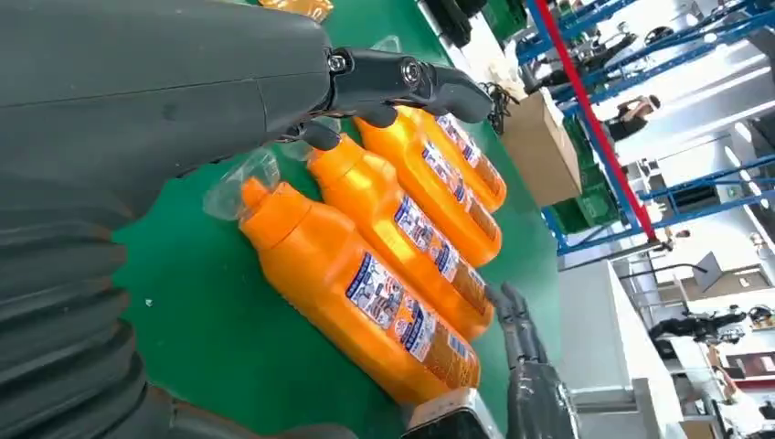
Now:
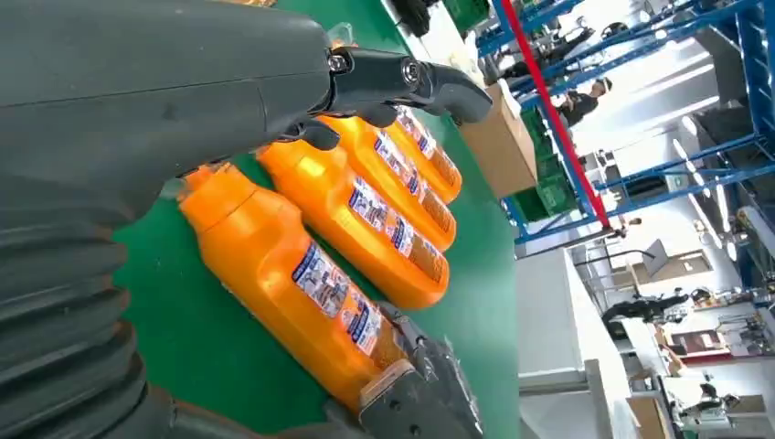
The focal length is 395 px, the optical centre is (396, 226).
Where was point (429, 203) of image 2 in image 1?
[475, 212]
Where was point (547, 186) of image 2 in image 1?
[588, 196]
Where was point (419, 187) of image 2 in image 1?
[466, 196]
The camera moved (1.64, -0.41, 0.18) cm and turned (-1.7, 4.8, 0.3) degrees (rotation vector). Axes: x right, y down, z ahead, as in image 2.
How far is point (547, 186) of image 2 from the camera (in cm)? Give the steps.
Match in image 1: (588, 196)
Lens distortion: small
Corrected for the turn = (588, 196) rotated by (1.7, -4.8, -0.3) degrees = (549, 185)
Parallax in x = 549 - 547 = 2 px, too small to triangulate
Depth by eye ≈ 232.8 cm
